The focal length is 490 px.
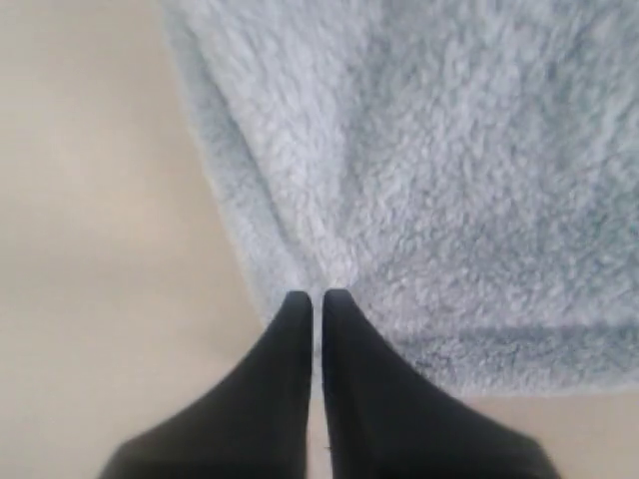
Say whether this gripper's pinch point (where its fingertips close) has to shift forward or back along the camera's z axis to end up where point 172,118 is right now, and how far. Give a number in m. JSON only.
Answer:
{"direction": "forward", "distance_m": 0.023}

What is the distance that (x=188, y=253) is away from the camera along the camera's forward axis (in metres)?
0.165

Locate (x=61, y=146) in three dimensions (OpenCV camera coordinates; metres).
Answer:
(-0.085, -0.024, 0.164)

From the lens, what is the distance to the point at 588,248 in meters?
0.118

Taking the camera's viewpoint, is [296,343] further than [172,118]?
No

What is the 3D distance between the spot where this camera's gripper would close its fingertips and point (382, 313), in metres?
0.026

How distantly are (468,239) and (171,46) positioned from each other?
0.307ft

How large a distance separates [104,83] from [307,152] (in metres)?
0.068

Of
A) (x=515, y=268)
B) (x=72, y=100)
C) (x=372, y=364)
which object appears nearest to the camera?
(x=372, y=364)

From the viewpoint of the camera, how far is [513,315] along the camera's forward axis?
0.423 ft

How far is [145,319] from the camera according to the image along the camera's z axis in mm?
188

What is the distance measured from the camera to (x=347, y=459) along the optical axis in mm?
64

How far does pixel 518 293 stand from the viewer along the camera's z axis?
126mm

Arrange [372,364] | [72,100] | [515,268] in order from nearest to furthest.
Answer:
[372,364] < [515,268] < [72,100]

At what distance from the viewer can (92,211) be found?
0.173 meters

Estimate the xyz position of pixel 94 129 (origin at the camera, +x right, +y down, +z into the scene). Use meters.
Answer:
(-0.070, -0.028, 0.156)

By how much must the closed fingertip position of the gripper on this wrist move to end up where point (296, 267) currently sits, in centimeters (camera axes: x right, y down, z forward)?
(-0.8, -1.7, 2.3)

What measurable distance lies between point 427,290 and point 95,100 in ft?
0.373

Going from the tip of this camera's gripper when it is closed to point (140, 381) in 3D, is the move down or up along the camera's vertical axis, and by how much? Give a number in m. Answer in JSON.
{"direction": "down", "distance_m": 0.037}

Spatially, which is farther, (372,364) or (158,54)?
(158,54)

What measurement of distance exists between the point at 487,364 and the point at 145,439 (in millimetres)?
103

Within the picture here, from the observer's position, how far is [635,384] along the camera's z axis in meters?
0.122

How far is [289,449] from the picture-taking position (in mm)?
55

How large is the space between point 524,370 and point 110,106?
140 millimetres

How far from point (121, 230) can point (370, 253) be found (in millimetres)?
91

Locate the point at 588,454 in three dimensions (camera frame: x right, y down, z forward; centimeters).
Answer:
(7.6, 6.7, 13.9)

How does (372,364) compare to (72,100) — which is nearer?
(372,364)
